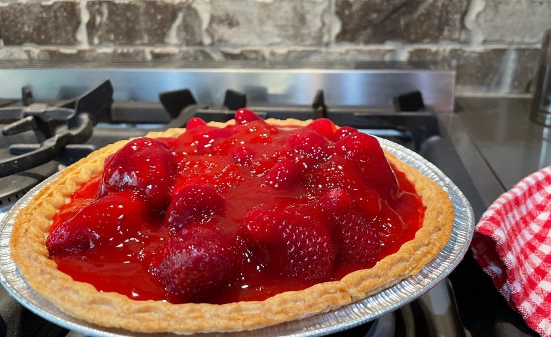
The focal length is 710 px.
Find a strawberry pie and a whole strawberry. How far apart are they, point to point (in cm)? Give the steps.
Strawberry pie: pixel (227, 225), depth ≈ 34.9 cm
Whole strawberry: pixel (99, 225), depth ≈ 34.9 cm
Difference across the image ≈ 6.3 cm
Depth difference = 34.9 − 34.9 = 0.0 cm
Straight-line distance = √(difference across the image² + depth difference²) = √(6.3² + 0.0²) = 6.3 cm
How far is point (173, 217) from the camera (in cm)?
35.2
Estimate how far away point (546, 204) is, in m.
0.417
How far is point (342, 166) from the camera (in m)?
0.384
